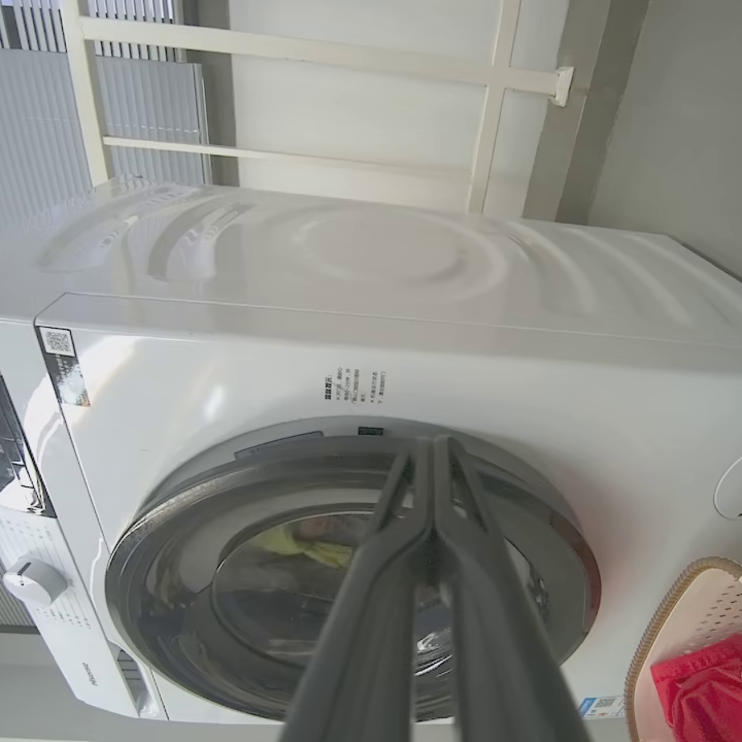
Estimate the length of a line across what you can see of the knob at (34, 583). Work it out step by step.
Physical span ≈ 5.1 cm
Endpoints: (14, 563), (52, 601)
Span in the image = √((52 - 14)² + (601 - 563)²) = 54 px
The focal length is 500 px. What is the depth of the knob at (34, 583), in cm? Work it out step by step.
Distance from the camera = focal length · physical span / span in the image = 500 · 5.1 / 54 = 47.2 cm
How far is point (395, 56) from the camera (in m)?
0.903
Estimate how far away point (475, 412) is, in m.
0.376
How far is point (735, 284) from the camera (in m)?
0.545
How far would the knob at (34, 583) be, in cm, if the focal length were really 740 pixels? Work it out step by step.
Distance from the camera = focal length · physical span / span in the image = 740 · 5.1 / 54 = 69.9 cm
